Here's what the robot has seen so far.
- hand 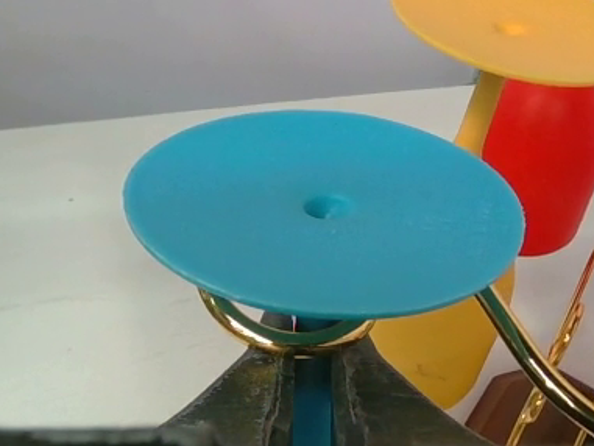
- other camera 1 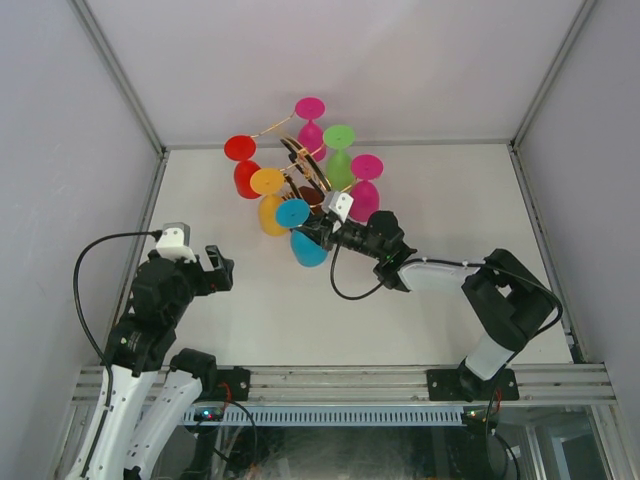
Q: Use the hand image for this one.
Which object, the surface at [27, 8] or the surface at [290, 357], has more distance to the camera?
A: The surface at [27, 8]
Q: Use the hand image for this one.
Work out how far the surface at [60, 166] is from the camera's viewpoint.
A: 542 mm
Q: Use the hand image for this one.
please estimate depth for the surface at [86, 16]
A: 599 mm
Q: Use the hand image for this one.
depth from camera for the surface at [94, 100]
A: 656 mm
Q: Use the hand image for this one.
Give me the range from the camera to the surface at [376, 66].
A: 745 mm
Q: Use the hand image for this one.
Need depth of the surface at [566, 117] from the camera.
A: 313 mm
